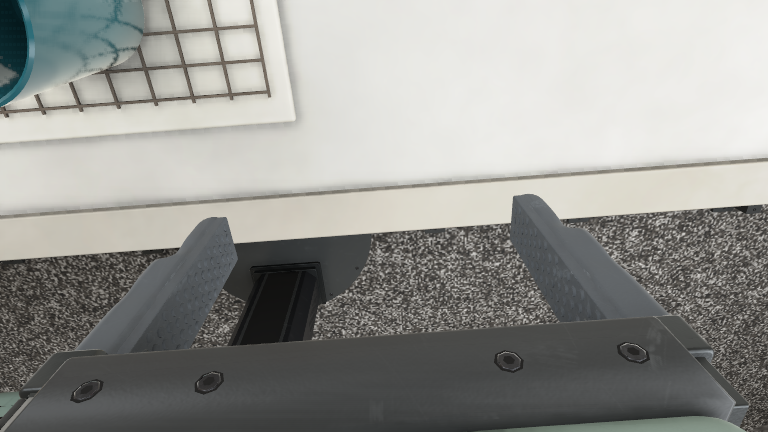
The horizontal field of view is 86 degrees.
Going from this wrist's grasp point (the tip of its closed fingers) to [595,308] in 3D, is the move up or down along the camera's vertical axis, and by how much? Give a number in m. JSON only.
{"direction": "down", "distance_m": 0.018}

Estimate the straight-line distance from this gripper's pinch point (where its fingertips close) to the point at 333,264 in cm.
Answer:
81.8

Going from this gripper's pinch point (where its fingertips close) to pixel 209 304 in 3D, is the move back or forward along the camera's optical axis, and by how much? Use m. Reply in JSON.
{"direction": "back", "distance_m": 0.026}

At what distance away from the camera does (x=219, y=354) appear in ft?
0.245

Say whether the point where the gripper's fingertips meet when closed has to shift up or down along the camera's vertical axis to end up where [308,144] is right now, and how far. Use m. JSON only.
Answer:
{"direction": "up", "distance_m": 0.062}

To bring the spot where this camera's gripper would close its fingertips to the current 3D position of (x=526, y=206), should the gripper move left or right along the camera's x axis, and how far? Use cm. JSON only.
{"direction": "right", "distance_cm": 5.7}

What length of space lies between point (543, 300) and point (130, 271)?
1293 mm

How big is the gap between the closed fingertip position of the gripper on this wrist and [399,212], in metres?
0.182

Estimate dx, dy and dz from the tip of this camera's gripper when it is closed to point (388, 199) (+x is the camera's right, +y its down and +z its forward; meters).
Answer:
(0.009, -0.018, 0.176)

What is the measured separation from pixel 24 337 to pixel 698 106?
1827 millimetres

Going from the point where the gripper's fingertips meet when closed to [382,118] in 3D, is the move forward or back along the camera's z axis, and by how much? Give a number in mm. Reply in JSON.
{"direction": "forward", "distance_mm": 154}

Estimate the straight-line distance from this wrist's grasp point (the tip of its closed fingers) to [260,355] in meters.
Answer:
0.094

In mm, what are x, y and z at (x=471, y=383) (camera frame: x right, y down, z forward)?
(14, 27, 65)

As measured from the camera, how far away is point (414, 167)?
33.6 cm

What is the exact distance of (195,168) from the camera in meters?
0.333

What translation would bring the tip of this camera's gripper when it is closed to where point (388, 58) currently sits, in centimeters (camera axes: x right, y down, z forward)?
(0.8, -11.9, 13.5)

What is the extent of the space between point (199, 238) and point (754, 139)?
1.364 feet

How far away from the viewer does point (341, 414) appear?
0.203ft

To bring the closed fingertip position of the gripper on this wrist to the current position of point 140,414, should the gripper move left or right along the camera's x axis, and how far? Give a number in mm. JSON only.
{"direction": "left", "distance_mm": 33}

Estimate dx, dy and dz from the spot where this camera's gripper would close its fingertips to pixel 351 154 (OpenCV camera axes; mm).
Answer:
(-21, -54, 166)
